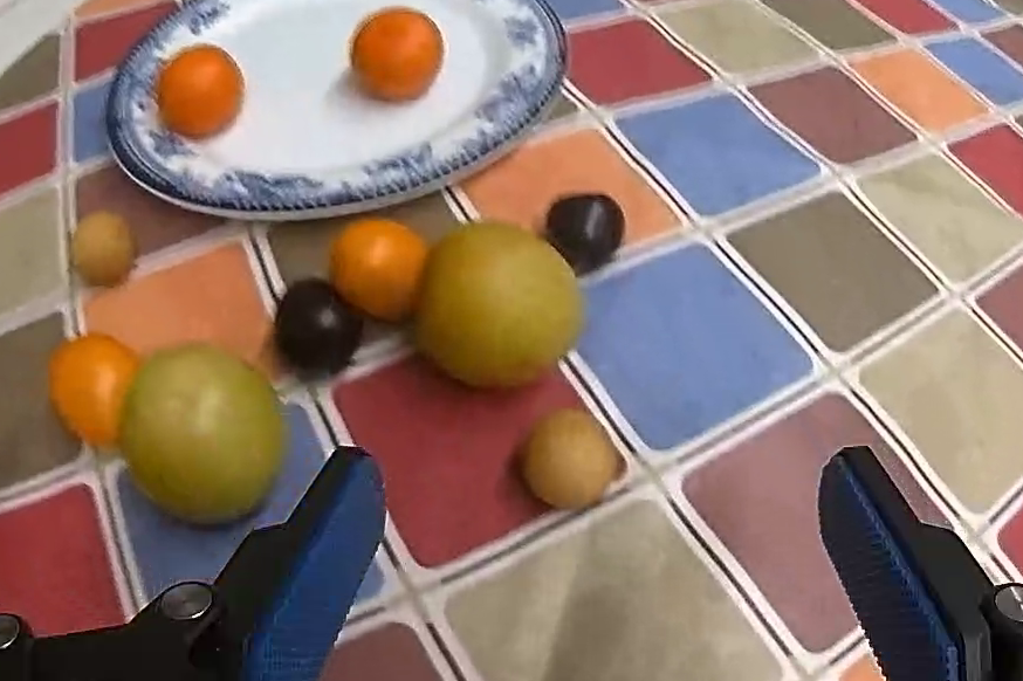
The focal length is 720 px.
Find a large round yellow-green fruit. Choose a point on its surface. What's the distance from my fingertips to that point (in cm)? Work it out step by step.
Where the fingertips would meet: pixel (608, 459), depth ≈ 12.9 cm
Large round yellow-green fruit: pixel (503, 305), depth ≈ 18.9 cm
Ahead = object depth − fingertip depth = 18.9 − 12.9 = 6.0 cm
Right of the fingertips ≈ -2.7 cm
Down from the fingertips ≈ -2.5 cm
Straight-line distance = √(ahead² + right² + down²) = √(6.0² + (-2.7)² + (-2.5)²) = 7.0 cm
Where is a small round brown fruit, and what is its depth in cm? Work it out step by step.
Position in the image: (568, 459)
Edge pixels: (534, 427), (603, 496)
Size in the image = √((603 − 534)² + (496 − 427)²) = 98 px
Physical size ≈ 2.6 cm
Depth = focal length × physical size / size in the image = 720 × 2.6 / 98 = 19.1 cm
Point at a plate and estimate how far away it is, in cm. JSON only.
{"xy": [308, 148], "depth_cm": 27.4}
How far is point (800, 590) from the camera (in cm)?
18.2
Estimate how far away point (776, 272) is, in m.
0.262
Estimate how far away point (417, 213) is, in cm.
26.0
